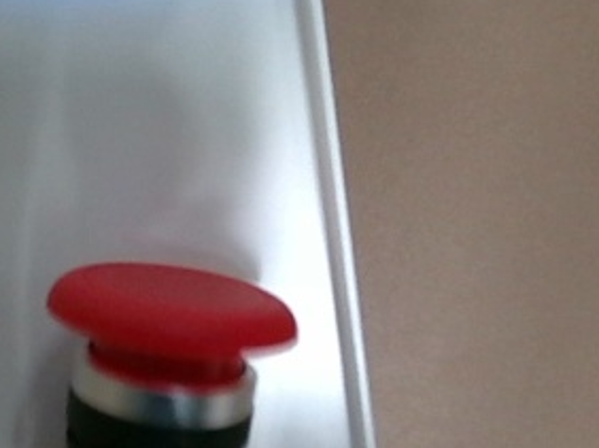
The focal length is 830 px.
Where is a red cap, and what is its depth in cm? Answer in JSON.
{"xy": [162, 323], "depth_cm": 12.7}
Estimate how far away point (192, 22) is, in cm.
14.8
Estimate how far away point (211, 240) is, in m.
0.156
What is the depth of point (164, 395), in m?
0.124
